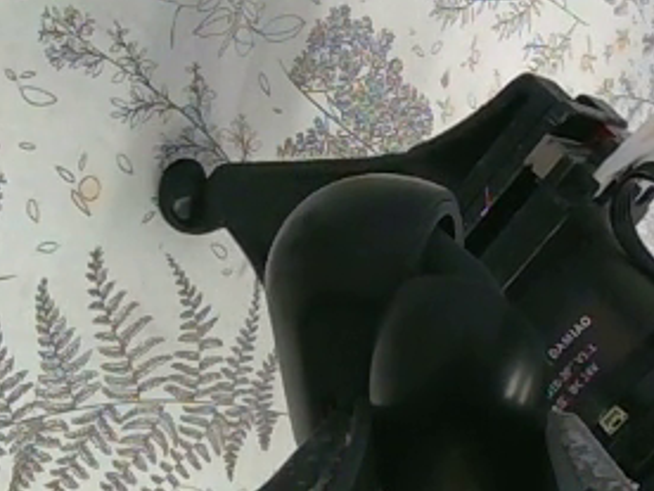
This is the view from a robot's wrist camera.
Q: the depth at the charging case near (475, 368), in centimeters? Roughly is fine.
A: 12 cm
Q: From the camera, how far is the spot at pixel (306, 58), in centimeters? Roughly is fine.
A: 37 cm
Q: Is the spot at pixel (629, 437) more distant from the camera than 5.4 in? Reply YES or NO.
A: YES
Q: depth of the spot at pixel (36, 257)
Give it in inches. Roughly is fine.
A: 12 in
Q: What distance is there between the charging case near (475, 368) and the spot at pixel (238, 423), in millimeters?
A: 273 mm
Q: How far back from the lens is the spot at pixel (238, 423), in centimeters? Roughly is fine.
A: 39 cm
